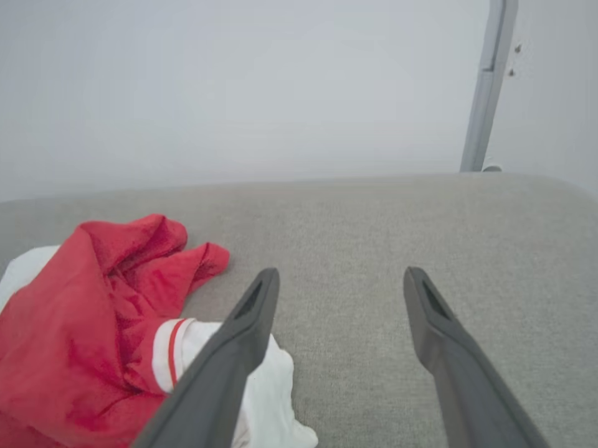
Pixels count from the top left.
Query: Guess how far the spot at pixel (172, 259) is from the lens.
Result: I'd estimate 28.7 centimeters.
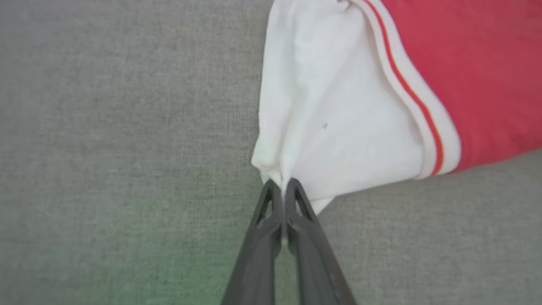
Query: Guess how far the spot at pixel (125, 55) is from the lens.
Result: I'd estimate 11.9 centimeters.
